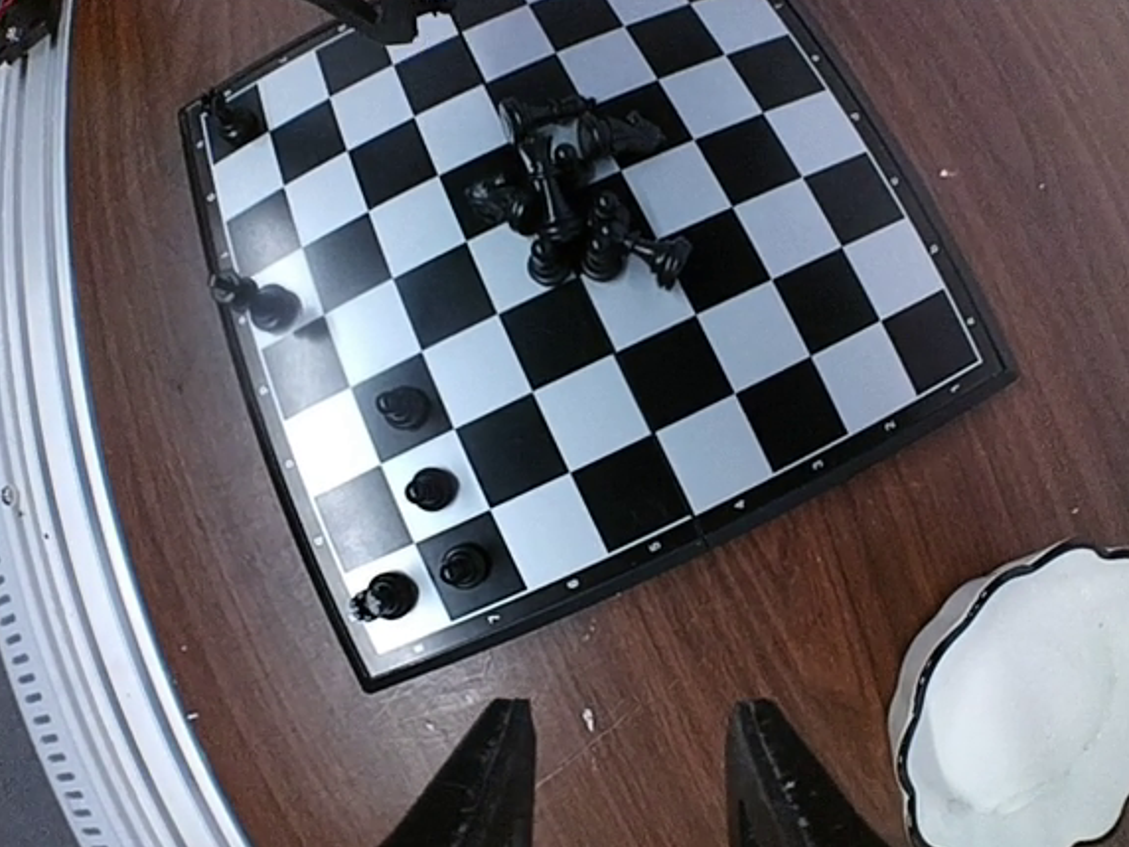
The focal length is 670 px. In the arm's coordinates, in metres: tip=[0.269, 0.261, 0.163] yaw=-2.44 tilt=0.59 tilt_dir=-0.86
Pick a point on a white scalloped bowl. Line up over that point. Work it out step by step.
White scalloped bowl: pixel (1041, 688)
Spot straight below the gripper: (631, 595)
Gap right in the picture: about 0.174 m
Gap up in the picture: about -0.054 m
Picture right, in the arm's axes = (cos(yaw), sin(yaw)) = (cos(-2.44), sin(-2.44)) = (-0.764, -0.645)
Picture up, in the arm's axes = (-sin(yaw), cos(yaw)) = (0.645, -0.764)
Move = gap right * picture right + gap up * picture up = 0.174 * (-0.764, -0.645) + (-0.054) * (0.645, -0.764) = (-0.168, -0.071) m
Goal = tip + move = (0.269, 0.261) + (-0.168, -0.071) = (0.101, 0.190) m
Length of the move = sqrt((-0.168)^2 + (-0.071)^2) = 0.182 m
Lined up before moving (within 0.02 m)? 0.182 >= 0.02, so no
